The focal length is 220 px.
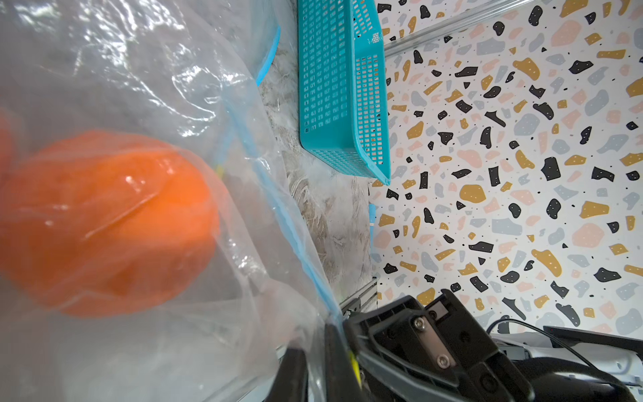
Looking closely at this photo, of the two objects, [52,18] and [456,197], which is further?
[456,197]

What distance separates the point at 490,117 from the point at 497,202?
0.232m

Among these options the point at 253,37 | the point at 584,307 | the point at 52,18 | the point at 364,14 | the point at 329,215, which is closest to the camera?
the point at 52,18

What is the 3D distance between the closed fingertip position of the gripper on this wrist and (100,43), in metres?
0.181

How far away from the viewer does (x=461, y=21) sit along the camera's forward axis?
0.663 m

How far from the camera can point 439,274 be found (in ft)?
2.268

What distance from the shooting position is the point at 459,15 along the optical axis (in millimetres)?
663

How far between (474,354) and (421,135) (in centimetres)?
72.5

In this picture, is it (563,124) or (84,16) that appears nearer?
(84,16)

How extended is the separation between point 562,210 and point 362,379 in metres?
0.761

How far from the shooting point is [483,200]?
65.1 centimetres

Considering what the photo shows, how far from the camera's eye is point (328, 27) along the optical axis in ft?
1.082

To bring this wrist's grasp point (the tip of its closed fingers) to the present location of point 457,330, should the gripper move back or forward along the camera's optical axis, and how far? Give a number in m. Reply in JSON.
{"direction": "forward", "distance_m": 0.047}

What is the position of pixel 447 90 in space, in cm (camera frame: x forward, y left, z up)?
(70.7, -40.9, 34.9)

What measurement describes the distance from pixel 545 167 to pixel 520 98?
0.616 ft

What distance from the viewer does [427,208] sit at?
0.717 m

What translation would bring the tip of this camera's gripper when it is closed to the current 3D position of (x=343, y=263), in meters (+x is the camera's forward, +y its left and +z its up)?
(0.395, -0.057, -0.060)

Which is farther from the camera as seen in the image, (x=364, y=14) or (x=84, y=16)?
(x=364, y=14)

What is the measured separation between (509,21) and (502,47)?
62 millimetres

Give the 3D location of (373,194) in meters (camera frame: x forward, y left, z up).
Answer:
(0.791, -0.198, 0.049)

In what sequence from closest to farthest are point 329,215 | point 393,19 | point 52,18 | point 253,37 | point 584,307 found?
point 52,18 → point 253,37 → point 329,215 → point 584,307 → point 393,19

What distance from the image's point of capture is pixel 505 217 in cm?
62.4

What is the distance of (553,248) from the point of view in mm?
573

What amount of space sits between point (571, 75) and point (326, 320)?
87.4 cm

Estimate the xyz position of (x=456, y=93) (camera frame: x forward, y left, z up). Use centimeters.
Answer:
(69.4, -43.1, 33.3)

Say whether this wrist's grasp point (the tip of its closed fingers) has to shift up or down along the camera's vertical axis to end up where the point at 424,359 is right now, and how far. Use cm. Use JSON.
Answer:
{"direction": "down", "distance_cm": 2.5}

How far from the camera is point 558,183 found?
1.888 ft
